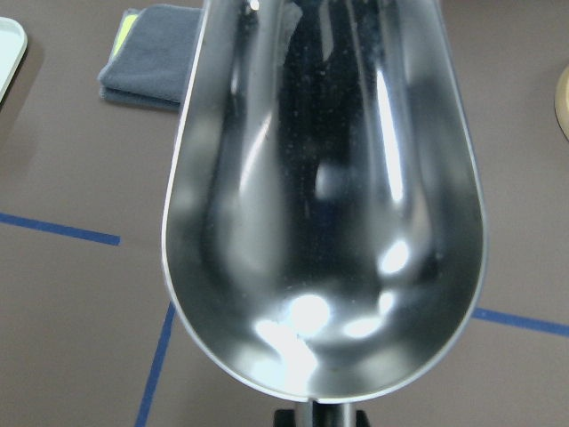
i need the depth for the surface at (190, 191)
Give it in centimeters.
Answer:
Approx. 19.3 cm.
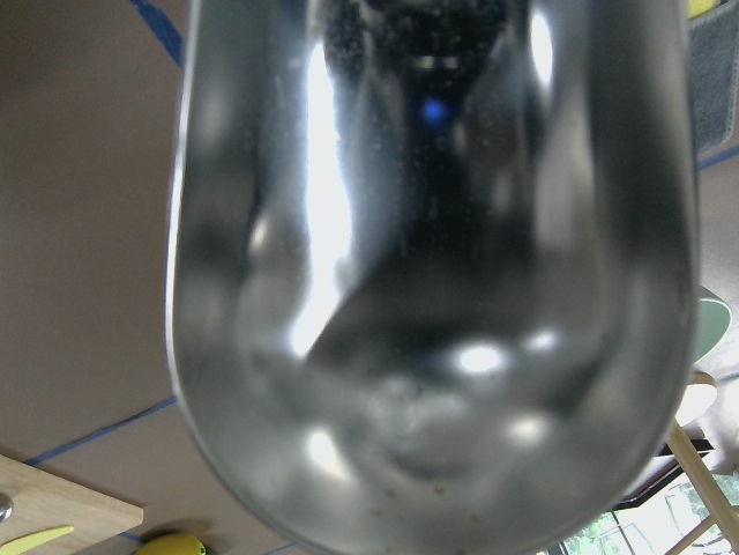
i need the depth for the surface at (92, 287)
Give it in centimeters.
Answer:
Approx. 34.7 cm.
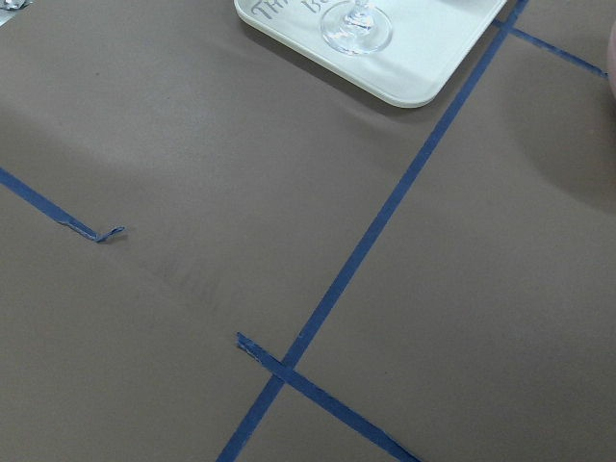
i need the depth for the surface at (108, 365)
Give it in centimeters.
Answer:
Approx. 30.2 cm.
